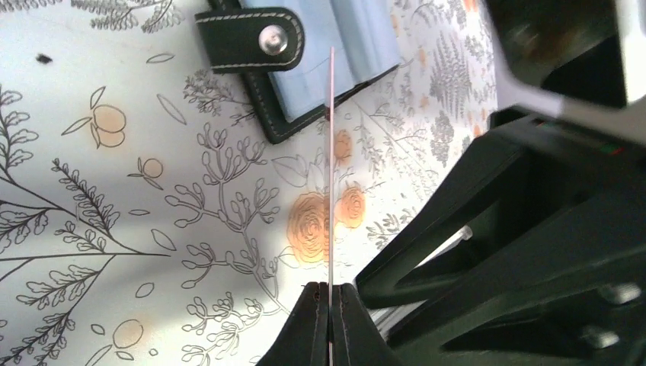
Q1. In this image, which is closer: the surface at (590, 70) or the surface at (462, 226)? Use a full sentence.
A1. Between the surface at (590, 70) and the surface at (462, 226), the lens is nearest to the surface at (590, 70).

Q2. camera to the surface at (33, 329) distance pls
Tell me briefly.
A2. The surface at (33, 329) sits 89mm from the camera.

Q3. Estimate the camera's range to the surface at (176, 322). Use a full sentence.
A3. The range from the camera to the surface at (176, 322) is 119mm.

